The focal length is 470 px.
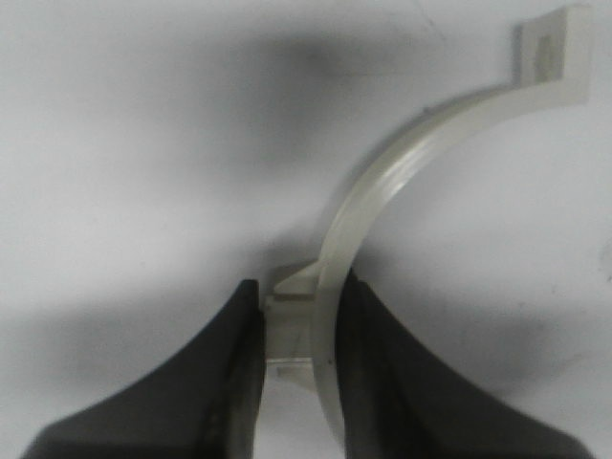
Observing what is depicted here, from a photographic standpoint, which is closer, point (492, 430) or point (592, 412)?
point (492, 430)

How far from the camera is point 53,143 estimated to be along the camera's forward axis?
0.118 metres

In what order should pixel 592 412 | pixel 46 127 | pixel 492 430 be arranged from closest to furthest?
1. pixel 492 430
2. pixel 46 127
3. pixel 592 412

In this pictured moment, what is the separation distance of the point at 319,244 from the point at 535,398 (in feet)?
0.278

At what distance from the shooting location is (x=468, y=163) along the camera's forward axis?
0.130 metres

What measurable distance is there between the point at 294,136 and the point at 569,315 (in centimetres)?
9.9

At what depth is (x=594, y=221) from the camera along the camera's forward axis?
138 millimetres

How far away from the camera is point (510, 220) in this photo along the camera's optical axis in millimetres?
135

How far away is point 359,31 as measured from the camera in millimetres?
121

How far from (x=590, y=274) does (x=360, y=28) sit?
3.89 inches

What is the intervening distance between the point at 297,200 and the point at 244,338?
44 mm

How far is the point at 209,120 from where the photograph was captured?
12.1cm

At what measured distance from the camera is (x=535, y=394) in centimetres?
14.6

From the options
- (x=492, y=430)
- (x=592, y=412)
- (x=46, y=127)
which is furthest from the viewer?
(x=592, y=412)

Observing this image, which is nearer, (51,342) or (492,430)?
(492,430)

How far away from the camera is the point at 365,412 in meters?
0.093

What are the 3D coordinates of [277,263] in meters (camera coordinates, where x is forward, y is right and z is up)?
(0.129, -0.008, -0.015)

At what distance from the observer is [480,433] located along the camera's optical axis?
0.202 feet

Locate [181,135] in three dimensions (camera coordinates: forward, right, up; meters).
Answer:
(0.121, -0.032, 0.019)

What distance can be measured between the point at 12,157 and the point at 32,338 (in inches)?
1.89

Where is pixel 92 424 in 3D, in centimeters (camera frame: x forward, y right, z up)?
(6.1, -2.7, -2.8)

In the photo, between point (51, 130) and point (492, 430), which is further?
point (51, 130)
